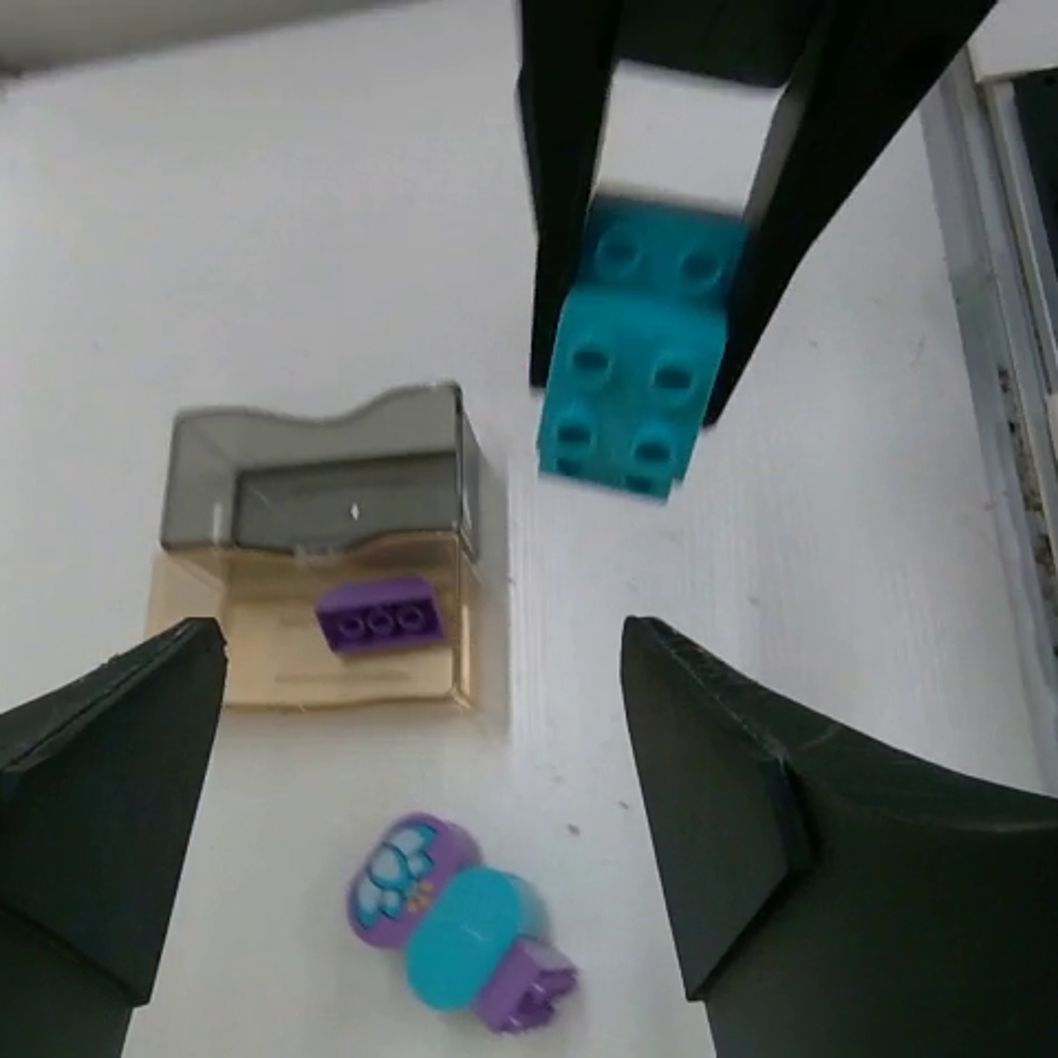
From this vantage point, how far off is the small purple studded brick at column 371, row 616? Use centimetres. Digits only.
44
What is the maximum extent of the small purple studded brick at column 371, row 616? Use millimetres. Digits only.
63
